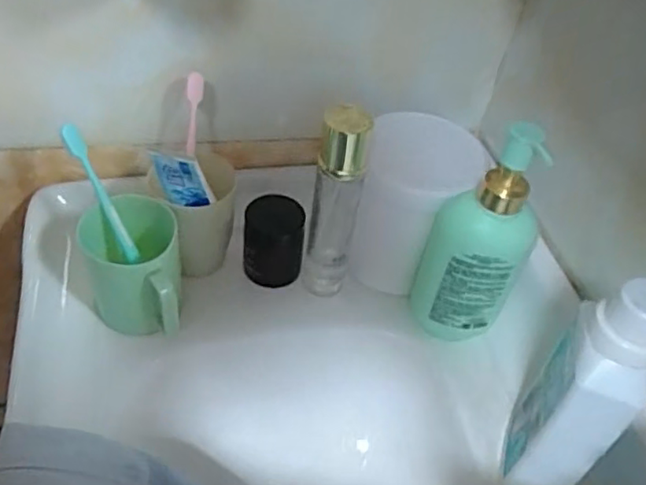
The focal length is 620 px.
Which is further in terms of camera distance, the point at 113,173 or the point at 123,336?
the point at 113,173

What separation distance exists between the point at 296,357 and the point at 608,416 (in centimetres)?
28.0

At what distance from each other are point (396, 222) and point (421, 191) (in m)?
0.043

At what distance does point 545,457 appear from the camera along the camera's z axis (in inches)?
17.18

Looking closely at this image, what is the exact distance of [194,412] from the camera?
1.868 feet

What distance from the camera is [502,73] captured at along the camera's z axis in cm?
67.2

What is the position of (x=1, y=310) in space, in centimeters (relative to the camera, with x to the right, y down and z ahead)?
(-39.0, 8.3, 75.1)

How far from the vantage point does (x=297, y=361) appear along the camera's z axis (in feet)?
1.909

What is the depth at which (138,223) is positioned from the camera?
53.7 centimetres

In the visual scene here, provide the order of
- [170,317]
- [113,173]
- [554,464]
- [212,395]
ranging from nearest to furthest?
1. [554,464]
2. [170,317]
3. [212,395]
4. [113,173]

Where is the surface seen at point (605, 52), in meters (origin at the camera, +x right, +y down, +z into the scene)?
(0.254, -0.171, 0.566)

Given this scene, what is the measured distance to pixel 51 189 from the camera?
2.016 ft

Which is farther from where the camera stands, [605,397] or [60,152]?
[60,152]

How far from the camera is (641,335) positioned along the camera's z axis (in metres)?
0.357

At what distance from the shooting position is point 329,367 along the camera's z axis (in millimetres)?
583

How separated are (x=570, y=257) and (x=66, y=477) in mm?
453

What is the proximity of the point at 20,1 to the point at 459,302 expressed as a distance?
424 mm

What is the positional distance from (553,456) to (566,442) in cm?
2.0

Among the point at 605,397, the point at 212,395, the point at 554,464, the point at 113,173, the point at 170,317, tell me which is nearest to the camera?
the point at 605,397

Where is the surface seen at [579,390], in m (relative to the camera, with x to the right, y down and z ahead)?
(0.156, 0.090, 0.381)

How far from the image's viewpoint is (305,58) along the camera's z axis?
66.4 cm

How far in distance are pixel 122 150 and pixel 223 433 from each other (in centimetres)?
29.0

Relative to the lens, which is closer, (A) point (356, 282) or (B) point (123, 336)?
(B) point (123, 336)
